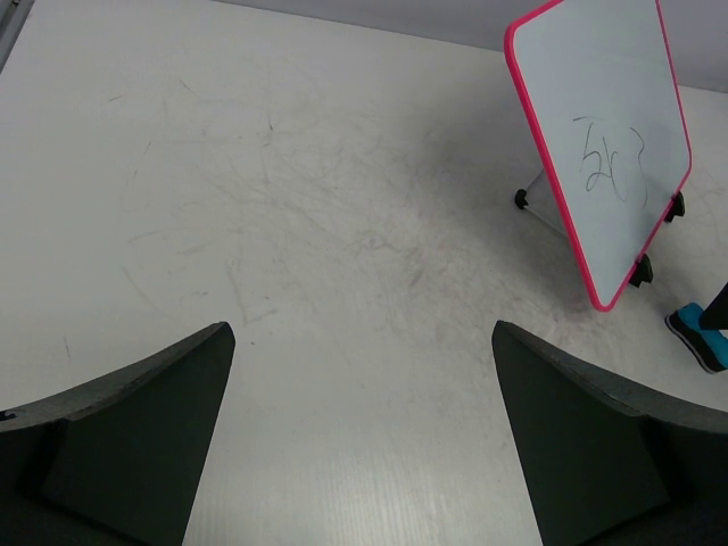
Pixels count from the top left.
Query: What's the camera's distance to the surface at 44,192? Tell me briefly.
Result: 385 mm.
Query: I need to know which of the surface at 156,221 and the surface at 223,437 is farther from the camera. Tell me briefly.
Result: The surface at 156,221, by depth.
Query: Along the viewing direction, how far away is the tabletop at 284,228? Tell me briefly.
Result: It's about 425 mm away.
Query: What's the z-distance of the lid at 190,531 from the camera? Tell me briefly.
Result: The camera can't see the lid from here.
